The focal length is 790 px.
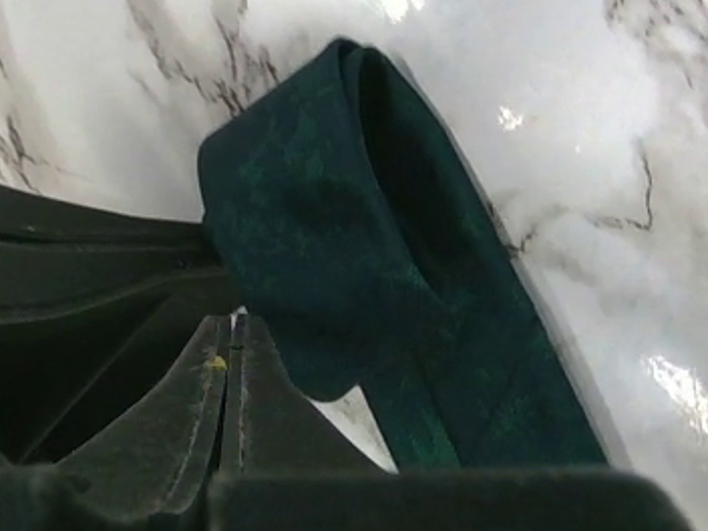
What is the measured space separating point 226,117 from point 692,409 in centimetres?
12.8

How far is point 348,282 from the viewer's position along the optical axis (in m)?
0.158

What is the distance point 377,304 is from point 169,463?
0.276 feet

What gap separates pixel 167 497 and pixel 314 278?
9.2 centimetres

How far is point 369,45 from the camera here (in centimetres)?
18.1

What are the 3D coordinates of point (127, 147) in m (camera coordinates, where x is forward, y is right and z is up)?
(0.226, -0.067, 0.035)

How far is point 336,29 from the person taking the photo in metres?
0.184

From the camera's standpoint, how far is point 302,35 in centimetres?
18.8

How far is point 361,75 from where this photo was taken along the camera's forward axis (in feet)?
0.554

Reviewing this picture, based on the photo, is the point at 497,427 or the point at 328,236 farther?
the point at 497,427

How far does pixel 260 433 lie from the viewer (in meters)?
0.089

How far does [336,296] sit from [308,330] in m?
0.012

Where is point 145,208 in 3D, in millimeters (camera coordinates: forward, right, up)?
(229, -62, 17)

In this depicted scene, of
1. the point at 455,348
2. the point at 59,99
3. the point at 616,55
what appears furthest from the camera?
the point at 59,99

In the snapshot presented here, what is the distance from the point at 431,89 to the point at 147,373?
0.314ft

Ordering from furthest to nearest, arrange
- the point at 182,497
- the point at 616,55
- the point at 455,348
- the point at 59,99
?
the point at 59,99, the point at 455,348, the point at 616,55, the point at 182,497

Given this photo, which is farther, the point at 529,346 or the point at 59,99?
the point at 59,99

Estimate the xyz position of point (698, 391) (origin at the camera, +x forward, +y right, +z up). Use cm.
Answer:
(16.8, 6.9, -2.5)

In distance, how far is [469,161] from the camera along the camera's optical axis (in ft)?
0.581

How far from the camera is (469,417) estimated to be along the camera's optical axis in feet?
0.602

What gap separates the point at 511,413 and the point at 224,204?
7.8 centimetres

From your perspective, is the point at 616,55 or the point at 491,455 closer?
the point at 616,55

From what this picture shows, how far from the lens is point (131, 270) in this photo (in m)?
0.163
